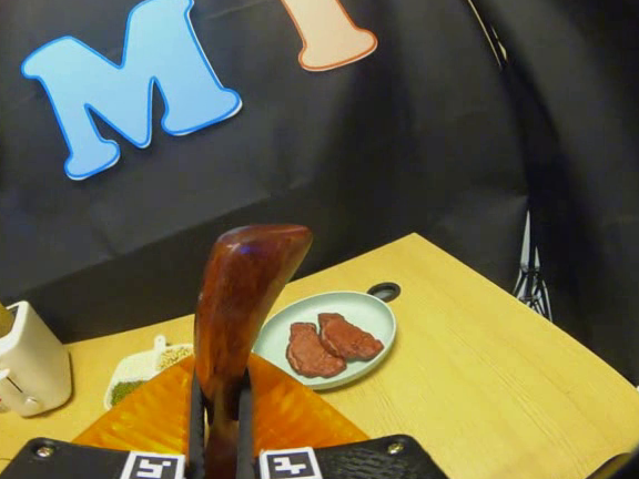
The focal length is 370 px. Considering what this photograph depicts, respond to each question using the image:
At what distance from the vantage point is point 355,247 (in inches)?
28.76

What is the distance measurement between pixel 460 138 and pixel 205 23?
0.568 m

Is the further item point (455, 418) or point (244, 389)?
point (455, 418)

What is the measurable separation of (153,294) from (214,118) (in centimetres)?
41.0

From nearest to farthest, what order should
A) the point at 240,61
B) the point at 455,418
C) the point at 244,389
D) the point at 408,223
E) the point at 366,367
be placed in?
the point at 244,389, the point at 455,418, the point at 366,367, the point at 240,61, the point at 408,223

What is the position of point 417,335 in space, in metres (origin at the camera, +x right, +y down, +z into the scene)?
(0.144, 0.151, 0.473)

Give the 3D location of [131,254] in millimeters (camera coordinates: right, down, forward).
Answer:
(-353, 39, 610)

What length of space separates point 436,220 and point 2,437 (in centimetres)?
96.7

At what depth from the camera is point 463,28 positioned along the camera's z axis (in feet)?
1.982

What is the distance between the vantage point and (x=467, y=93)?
0.658 metres

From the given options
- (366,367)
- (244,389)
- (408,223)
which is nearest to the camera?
(244,389)

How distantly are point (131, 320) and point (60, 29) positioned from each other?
700 millimetres

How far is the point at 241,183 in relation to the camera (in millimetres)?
626

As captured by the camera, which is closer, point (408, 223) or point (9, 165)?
point (9, 165)

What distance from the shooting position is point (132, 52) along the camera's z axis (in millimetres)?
488

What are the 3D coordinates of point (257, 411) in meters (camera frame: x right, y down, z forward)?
(-0.015, 0.061, 0.098)

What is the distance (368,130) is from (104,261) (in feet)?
1.928

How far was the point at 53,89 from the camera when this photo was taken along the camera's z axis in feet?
1.500

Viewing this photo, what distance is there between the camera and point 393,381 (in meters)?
0.409

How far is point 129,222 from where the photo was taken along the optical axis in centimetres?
59.0

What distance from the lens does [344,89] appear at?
611 millimetres

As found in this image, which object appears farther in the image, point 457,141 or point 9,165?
point 457,141

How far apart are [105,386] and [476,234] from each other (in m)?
0.828
